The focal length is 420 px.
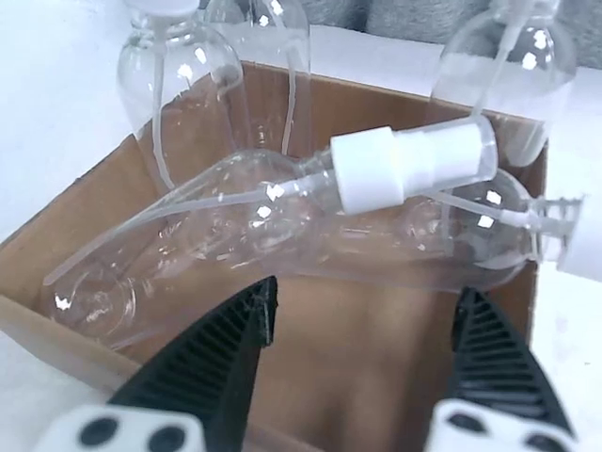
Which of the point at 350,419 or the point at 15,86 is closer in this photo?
the point at 350,419

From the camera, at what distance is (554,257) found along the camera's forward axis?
0.129 m

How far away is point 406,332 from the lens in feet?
0.596

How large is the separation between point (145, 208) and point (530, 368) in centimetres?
17.0

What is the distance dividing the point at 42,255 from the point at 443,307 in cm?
16.3

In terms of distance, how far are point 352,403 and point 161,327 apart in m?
0.084

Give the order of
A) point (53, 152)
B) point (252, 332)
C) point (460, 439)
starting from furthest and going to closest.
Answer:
point (53, 152), point (252, 332), point (460, 439)

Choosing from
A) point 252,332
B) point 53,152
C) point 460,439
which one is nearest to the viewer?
point 460,439

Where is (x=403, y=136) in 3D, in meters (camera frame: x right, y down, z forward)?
(0.028, -0.027, 0.126)

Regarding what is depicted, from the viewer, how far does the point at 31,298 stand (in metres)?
0.154

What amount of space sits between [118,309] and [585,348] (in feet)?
0.629

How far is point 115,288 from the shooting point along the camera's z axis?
0.602 ft

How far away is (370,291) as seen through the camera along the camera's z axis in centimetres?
19.3

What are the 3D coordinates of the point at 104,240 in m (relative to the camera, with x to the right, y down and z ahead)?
(-0.085, 0.006, 0.177)

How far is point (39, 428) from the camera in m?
0.148

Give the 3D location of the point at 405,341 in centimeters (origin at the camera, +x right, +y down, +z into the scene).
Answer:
(4.1, 4.8, 17.9)

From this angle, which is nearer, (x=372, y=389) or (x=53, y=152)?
(x=372, y=389)

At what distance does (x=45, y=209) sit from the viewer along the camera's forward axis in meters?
0.154

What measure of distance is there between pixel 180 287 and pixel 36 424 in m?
0.070

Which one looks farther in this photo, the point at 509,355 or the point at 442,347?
the point at 442,347

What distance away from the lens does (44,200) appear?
21.5 cm

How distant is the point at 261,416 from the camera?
159mm

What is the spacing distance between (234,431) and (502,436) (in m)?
0.057
